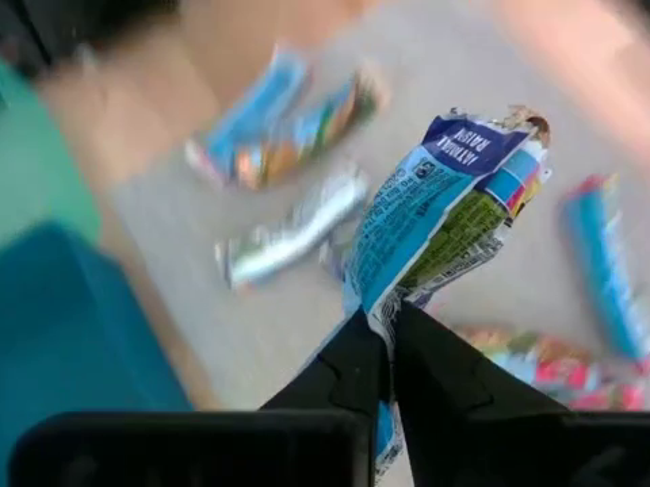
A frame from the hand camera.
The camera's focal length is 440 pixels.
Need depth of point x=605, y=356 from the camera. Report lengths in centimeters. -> Around 29 cm
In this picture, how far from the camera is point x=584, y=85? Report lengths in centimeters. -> Around 35 cm
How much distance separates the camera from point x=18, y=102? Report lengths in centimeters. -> Around 37 cm
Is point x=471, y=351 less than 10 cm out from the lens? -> Yes
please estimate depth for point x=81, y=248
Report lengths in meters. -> Around 0.32 m
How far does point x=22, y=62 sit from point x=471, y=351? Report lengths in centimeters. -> Around 51 cm
